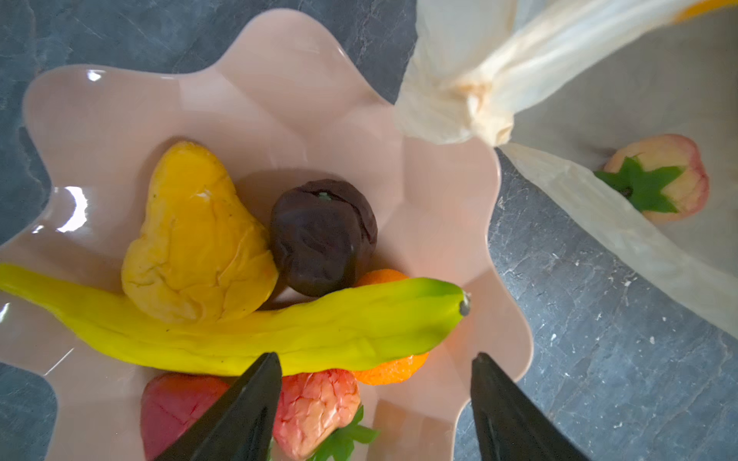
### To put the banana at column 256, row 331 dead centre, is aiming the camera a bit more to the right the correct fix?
No

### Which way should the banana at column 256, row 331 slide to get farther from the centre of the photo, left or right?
Left

